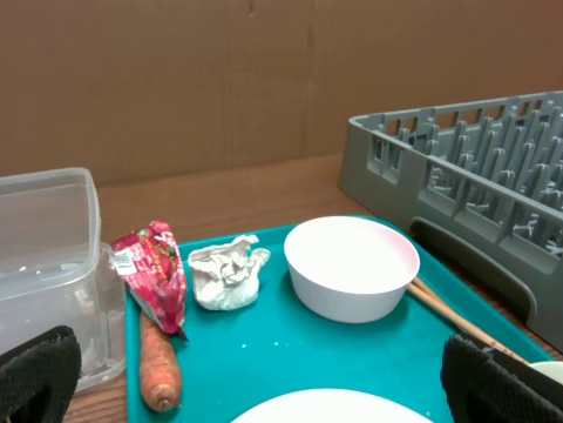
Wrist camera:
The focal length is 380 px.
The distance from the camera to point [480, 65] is 75.3 cm.
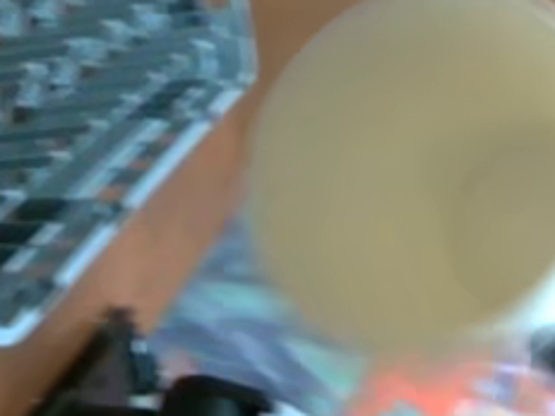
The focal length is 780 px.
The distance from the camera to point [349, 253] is 16.1 cm.
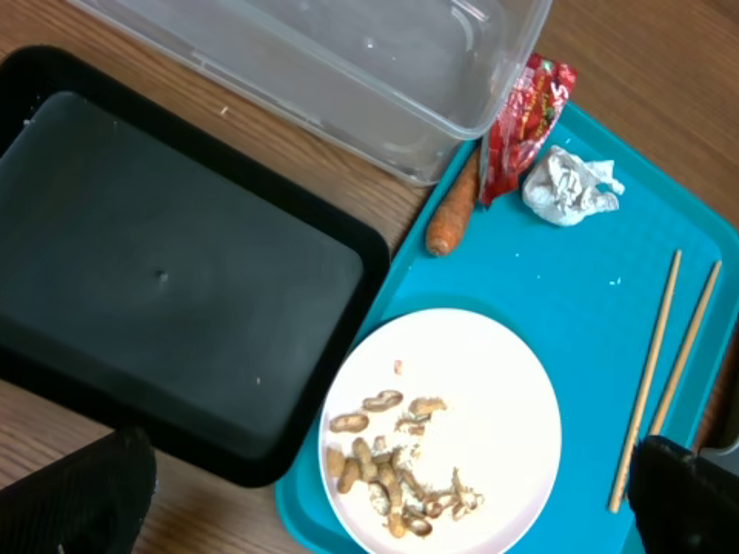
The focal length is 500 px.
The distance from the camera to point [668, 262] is 44.8 cm.
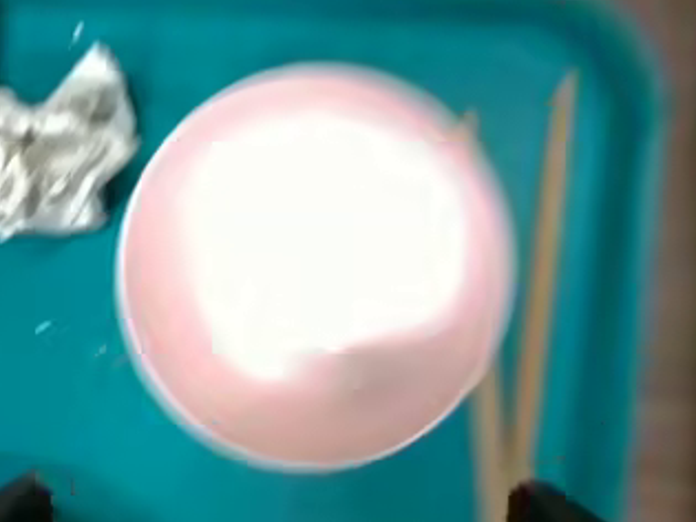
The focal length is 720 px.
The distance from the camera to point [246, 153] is 23.6 cm.
